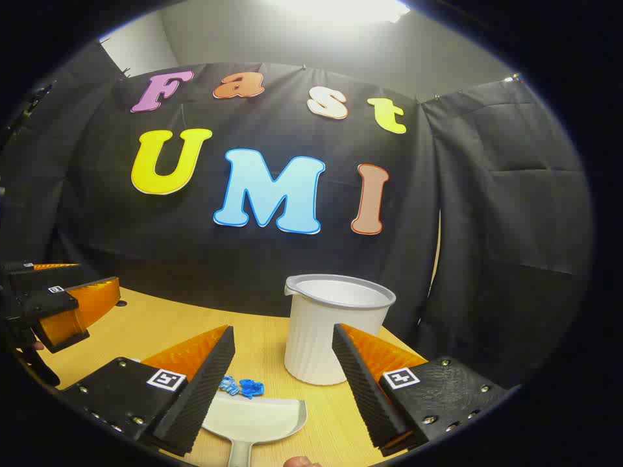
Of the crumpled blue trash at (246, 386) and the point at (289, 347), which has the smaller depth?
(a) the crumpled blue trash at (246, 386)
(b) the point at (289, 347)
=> a
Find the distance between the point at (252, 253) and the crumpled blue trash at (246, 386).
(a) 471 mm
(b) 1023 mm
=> a
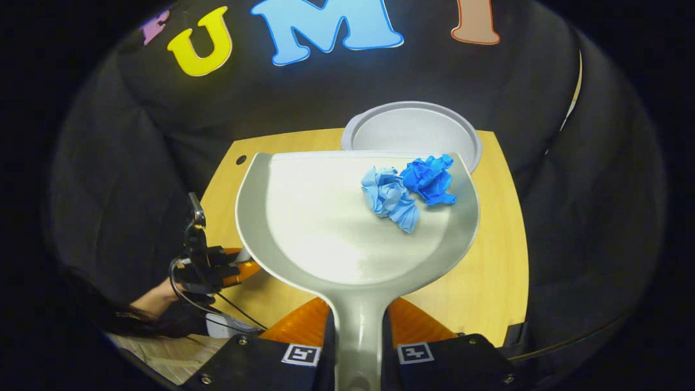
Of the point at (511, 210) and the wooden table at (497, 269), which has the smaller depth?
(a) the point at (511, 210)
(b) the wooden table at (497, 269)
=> b
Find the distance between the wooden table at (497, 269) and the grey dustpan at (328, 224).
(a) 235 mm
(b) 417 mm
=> b
